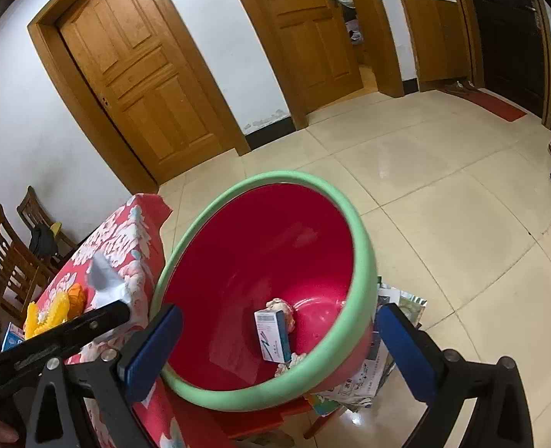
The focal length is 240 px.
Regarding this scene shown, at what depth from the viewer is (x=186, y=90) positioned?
1439 mm

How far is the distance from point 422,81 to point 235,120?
1593 millimetres

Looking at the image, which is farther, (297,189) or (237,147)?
(237,147)

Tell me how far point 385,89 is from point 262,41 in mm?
1117

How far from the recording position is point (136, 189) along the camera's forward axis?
1.624 m

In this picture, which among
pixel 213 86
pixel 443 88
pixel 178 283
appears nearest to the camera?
pixel 178 283

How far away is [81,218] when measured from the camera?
1592mm

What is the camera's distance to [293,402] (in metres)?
0.298

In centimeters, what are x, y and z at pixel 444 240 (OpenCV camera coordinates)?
(58.1, 4.9, 66.2)

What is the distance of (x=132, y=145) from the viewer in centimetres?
162.8

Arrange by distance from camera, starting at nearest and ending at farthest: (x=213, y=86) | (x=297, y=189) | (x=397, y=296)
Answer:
(x=297, y=189), (x=397, y=296), (x=213, y=86)

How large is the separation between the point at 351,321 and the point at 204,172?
5.698ft

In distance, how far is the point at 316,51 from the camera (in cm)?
151.9

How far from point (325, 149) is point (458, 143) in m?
0.789

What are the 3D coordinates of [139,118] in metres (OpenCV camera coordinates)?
(-1.063, -0.843, 1.497)

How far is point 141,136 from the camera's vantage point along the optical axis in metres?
1.597

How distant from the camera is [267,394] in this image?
0.121m

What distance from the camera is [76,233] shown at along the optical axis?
5.432 ft

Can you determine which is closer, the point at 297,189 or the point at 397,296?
the point at 297,189

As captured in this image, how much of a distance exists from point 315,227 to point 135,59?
6.038 ft

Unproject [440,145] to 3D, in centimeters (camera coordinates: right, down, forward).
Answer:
(87.5, -43.4, 98.8)

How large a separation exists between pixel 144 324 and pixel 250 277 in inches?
8.18
